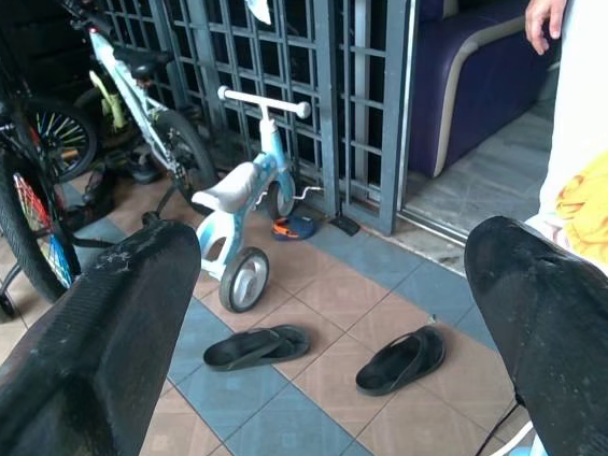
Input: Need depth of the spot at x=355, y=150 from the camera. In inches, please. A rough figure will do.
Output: 51 inches.
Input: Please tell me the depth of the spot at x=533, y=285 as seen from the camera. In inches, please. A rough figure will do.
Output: 3 inches.
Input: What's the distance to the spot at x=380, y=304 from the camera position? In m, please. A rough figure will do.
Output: 1.12 metres.
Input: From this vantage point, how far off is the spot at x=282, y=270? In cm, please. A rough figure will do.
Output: 125 centimetres.
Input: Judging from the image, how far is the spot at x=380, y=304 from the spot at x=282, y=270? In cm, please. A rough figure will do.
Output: 30 centimetres.
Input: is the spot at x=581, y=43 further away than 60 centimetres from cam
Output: Yes.
